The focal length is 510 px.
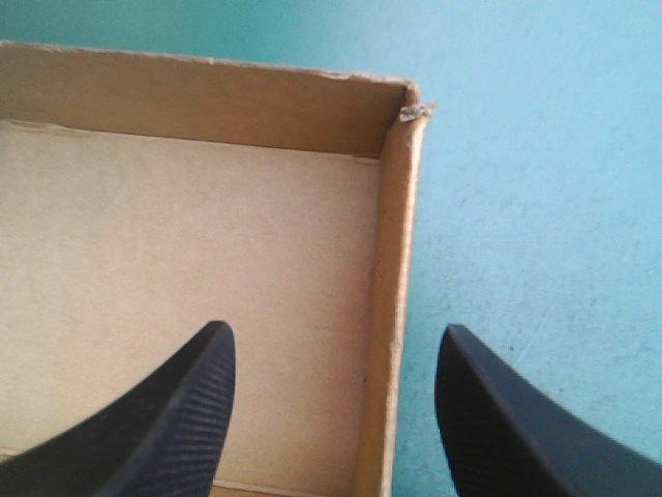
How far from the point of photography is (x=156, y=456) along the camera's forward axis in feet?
0.238

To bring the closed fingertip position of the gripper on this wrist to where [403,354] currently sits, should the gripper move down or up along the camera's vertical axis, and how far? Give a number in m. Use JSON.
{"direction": "down", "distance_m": 0.036}

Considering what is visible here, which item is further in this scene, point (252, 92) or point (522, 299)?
point (522, 299)

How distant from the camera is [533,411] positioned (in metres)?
0.083

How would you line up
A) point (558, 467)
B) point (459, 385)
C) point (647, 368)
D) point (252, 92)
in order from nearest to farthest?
point (558, 467) → point (459, 385) → point (252, 92) → point (647, 368)

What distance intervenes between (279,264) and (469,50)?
153mm

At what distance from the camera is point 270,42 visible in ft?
0.935

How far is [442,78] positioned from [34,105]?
208 millimetres

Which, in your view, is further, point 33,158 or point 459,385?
point 33,158

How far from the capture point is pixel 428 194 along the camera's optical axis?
0.894 ft

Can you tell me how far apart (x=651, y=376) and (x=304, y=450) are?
0.179m

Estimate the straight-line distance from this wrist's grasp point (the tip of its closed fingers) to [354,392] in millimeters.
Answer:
152

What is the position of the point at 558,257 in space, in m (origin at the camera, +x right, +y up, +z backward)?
(0.118, -0.017, -0.266)

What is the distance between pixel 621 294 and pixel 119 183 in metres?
0.270

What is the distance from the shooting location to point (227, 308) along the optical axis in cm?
27.2

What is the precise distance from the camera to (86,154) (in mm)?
283

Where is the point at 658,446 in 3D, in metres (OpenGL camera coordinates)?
(0.164, -0.111, -0.256)

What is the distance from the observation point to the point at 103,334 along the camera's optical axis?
0.276 meters

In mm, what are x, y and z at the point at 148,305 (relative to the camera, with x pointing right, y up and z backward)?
(-97, -44, -275)

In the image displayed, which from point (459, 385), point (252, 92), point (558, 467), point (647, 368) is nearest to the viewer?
point (558, 467)

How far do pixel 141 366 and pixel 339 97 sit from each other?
17.8 centimetres

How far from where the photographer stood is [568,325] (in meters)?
0.263

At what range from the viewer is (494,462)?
0.085 meters

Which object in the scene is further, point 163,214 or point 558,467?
point 163,214

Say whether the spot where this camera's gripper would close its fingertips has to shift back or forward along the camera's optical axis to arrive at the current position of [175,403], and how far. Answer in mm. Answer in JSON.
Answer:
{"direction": "back", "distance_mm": 39}

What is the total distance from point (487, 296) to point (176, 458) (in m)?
0.213

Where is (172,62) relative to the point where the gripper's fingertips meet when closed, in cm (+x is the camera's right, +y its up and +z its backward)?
(-5.8, 9.0, -6.3)
